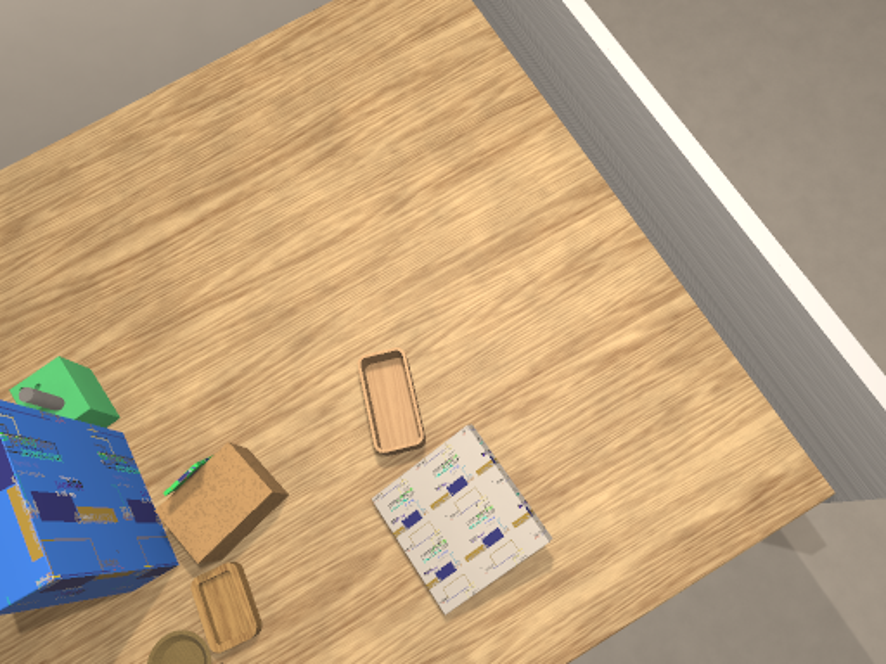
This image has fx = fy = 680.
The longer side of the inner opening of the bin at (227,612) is 7 cm.
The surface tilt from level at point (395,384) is 0°.
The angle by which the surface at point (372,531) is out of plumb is 90°.
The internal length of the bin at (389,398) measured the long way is 11 cm.
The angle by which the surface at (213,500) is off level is 0°.
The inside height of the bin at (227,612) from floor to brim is 1 cm.
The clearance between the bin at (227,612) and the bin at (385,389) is 20 cm.
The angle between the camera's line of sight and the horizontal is 74°.
